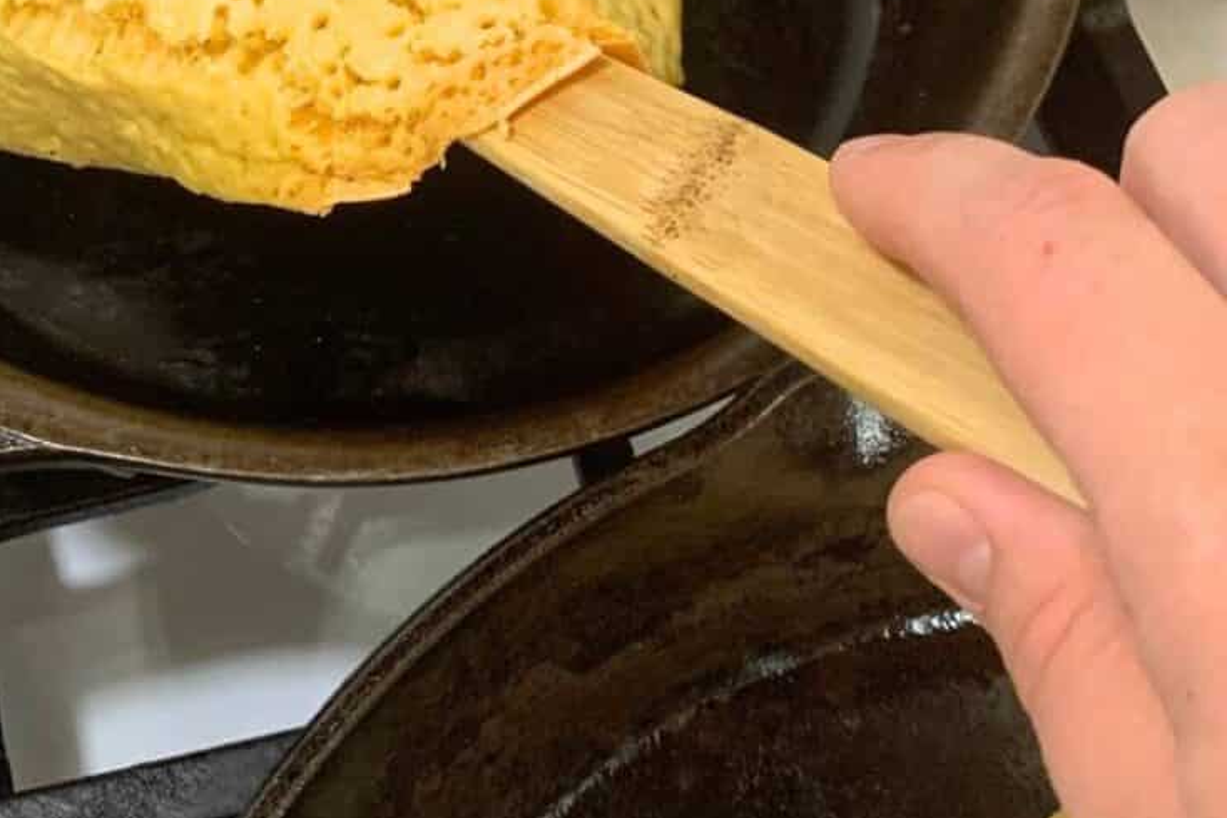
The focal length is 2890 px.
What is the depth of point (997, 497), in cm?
39.6
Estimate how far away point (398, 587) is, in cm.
54.2
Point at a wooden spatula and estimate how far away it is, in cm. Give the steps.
Location: (766, 251)
Edges: (544, 96), (1079, 497)
Size in the image = √((1079 - 544)² + (497 - 96)²) = 669 px
Physical size ≈ 10.4 cm
Distance = focal length · physical size / size in the image = 2890 · 10.4 / 669 = 44.9 cm
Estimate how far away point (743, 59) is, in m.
0.57
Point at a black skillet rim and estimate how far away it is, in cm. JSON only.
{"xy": [169, 432], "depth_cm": 47.4}
